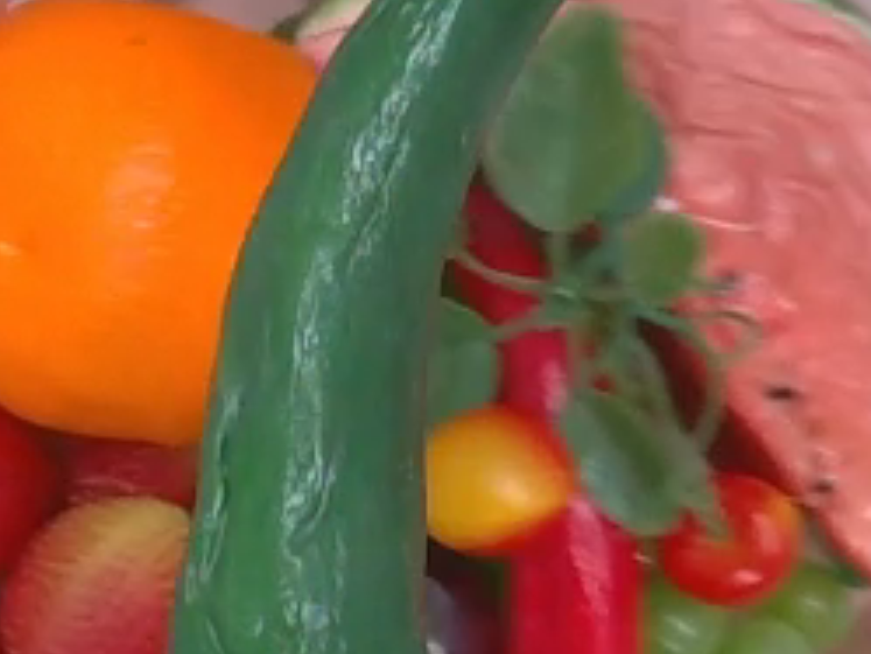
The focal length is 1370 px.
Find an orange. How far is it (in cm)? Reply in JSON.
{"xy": [96, 152], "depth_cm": 19.7}
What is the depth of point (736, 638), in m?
0.26
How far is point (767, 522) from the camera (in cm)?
23.3
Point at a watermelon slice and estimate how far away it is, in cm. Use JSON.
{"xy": [865, 243], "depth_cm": 23.4}
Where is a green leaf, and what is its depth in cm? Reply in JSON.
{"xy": [568, 145], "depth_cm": 21.3}
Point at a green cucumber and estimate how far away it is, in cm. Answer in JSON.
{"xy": [295, 645], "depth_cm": 12.3}
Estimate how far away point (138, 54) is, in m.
0.20
